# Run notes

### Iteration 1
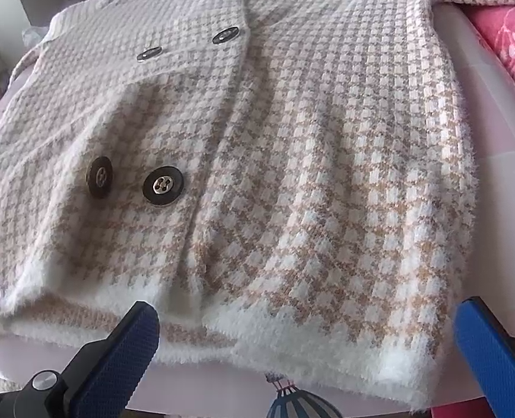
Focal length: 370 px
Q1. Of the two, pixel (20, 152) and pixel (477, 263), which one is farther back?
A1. Pixel (20, 152)

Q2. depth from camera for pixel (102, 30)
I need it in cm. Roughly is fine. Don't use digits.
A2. Forty-one centimetres

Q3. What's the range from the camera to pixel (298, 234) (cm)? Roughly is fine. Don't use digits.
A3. Nineteen centimetres

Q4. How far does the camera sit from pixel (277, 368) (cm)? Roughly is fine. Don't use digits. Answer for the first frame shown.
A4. Sixteen centimetres


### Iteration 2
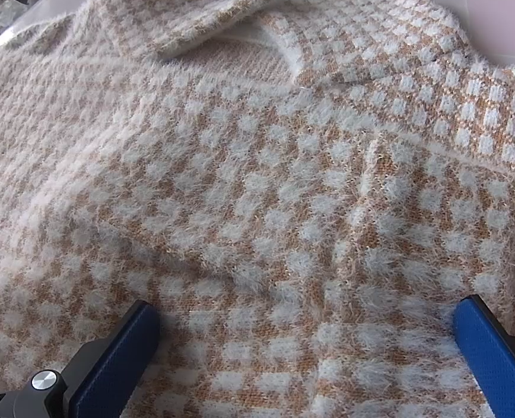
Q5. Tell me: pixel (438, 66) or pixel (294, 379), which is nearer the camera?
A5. Pixel (294, 379)

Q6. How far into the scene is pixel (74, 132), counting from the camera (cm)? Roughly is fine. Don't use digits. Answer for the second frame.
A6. Seventeen centimetres

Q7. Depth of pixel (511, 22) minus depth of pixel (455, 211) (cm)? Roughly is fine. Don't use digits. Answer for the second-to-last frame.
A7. Ten centimetres


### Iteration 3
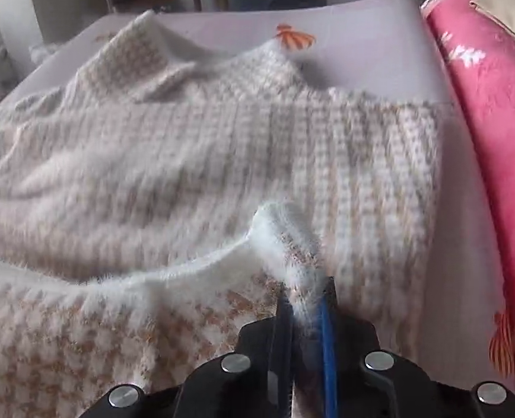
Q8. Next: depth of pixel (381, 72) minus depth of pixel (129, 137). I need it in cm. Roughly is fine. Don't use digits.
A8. Seven centimetres

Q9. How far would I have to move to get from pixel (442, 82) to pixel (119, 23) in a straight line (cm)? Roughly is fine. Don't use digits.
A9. Fifty-three centimetres


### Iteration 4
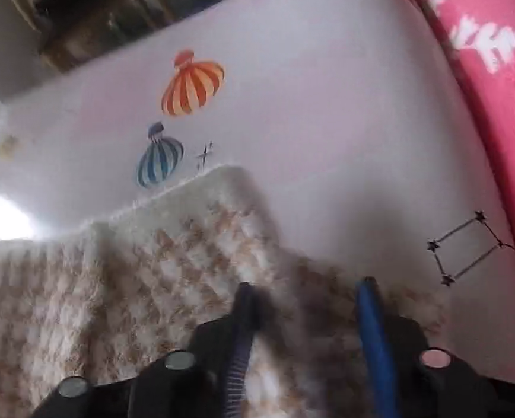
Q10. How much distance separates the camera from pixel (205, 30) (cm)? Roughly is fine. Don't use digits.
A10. Thirty-four centimetres

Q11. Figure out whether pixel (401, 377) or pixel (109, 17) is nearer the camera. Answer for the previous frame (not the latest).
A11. Pixel (401, 377)


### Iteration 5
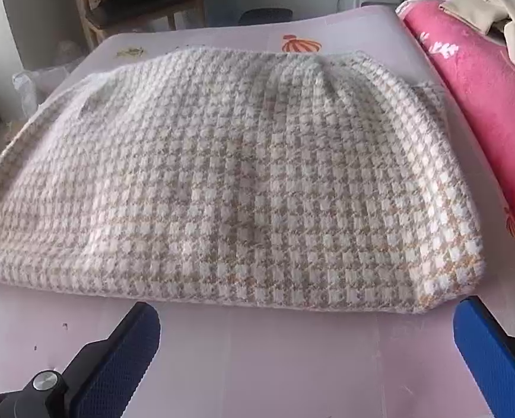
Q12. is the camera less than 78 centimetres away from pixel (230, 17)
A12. No

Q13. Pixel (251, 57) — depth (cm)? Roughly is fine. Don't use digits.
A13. Thirty-five centimetres

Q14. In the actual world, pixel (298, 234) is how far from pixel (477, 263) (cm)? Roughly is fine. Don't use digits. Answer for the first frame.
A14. Ten centimetres

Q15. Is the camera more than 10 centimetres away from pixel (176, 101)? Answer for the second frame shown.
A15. Yes

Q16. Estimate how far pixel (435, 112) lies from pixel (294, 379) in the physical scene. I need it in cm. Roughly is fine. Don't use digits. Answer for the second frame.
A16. Thirteen centimetres

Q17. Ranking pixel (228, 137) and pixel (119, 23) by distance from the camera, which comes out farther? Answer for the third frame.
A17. Pixel (119, 23)

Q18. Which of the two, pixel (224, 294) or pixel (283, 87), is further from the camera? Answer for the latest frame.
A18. Pixel (283, 87)

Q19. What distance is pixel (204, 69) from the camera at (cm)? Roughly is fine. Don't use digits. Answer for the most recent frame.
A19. Thirty-three centimetres

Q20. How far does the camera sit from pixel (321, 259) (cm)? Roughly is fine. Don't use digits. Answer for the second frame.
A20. Eleven centimetres

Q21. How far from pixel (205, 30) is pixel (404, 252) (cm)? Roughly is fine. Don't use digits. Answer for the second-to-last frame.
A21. Thirty-one centimetres

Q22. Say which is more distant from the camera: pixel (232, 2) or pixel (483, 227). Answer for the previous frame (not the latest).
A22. Pixel (232, 2)

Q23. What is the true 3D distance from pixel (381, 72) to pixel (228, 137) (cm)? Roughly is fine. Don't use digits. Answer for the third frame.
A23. Nineteen centimetres

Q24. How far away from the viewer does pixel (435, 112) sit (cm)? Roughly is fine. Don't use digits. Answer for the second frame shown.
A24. Fifteen centimetres

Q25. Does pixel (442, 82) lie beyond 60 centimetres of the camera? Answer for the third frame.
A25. No

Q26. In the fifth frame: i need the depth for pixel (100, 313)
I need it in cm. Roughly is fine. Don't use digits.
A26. Twenty-five centimetres

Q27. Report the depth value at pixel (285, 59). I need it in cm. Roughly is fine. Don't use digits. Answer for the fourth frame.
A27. Twenty-five centimetres

